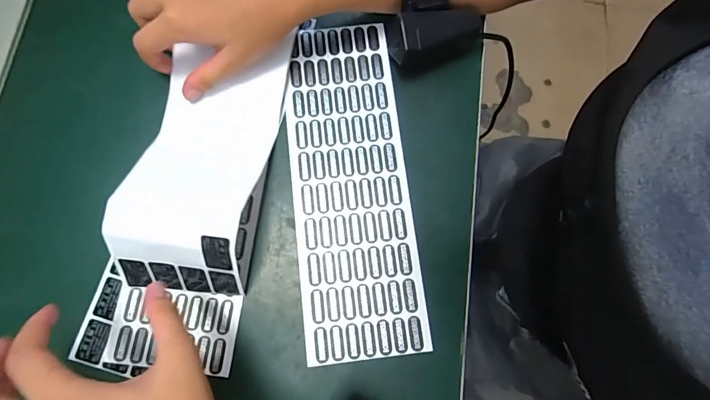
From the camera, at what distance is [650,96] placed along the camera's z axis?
8.31 inches

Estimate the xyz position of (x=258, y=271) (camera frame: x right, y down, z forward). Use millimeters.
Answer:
(-73, 54, 294)

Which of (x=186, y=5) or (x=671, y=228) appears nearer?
(x=671, y=228)

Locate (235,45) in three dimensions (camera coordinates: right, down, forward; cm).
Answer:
(-8.6, -11.1, 28.0)

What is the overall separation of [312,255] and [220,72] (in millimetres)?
156

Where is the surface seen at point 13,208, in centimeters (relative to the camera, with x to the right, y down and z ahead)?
(-26.7, 0.7, 30.4)

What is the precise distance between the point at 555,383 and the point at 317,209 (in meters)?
0.34

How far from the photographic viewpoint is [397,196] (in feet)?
1.00

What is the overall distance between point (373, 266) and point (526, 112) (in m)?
1.10

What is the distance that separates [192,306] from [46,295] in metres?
0.11

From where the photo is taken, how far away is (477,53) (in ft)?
1.09

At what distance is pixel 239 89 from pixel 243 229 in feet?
0.38

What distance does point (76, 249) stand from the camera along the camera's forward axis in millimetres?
304

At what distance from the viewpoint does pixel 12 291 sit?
29.3cm

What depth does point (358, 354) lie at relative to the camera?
28.0 cm

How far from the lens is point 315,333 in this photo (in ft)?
0.93

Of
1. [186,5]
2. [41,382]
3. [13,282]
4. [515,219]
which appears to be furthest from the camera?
[515,219]

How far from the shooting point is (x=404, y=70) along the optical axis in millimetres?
320

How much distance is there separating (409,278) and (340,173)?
97 millimetres

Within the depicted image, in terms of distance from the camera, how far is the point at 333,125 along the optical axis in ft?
1.05

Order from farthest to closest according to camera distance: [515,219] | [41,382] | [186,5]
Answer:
[515,219]
[186,5]
[41,382]

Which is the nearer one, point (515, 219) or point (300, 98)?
point (300, 98)

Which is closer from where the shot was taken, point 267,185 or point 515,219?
point 267,185
